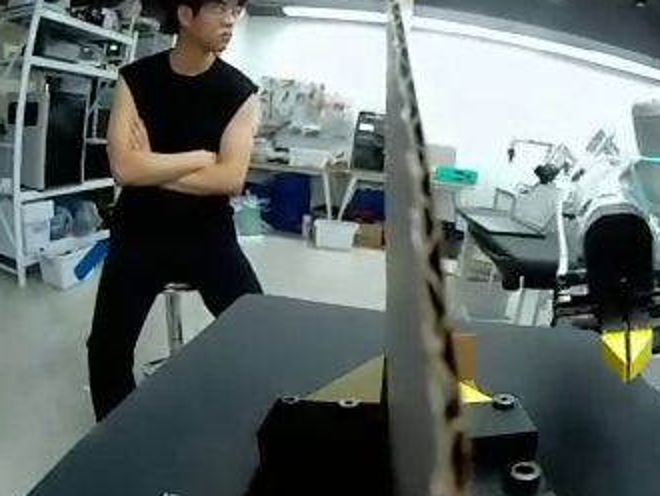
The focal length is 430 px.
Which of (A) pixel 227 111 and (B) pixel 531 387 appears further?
(A) pixel 227 111

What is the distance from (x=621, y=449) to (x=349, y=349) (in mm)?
393

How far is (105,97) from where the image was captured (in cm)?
307.9

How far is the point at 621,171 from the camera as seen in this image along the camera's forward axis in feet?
1.502

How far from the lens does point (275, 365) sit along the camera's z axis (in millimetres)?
542

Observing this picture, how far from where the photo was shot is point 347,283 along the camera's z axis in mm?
3250

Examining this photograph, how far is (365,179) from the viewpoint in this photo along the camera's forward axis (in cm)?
436.8

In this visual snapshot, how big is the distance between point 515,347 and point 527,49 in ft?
15.969

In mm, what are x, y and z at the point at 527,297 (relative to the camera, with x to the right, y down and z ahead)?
(662, 179, 1322)

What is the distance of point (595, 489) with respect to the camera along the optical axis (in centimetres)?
30.2

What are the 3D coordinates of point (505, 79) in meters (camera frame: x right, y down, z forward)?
(2.017, -1.980, 4.362)

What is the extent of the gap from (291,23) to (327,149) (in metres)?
1.668

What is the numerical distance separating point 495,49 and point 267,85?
2.785 metres

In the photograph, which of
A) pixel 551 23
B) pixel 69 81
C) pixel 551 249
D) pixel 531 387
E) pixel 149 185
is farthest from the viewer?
pixel 551 23

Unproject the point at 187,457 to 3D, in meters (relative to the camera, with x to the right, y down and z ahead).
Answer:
(-0.141, 0.198, 0.350)

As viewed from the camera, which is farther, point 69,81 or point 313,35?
point 313,35

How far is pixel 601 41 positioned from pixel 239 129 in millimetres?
4618

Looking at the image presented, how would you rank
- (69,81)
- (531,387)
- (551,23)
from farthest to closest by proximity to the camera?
(551,23), (69,81), (531,387)

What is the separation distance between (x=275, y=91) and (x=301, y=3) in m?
1.102

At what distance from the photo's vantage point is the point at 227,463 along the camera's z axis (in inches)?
13.88

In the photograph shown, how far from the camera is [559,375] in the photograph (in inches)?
21.00

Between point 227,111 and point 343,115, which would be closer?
point 227,111

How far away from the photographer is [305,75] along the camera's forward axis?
4.717m
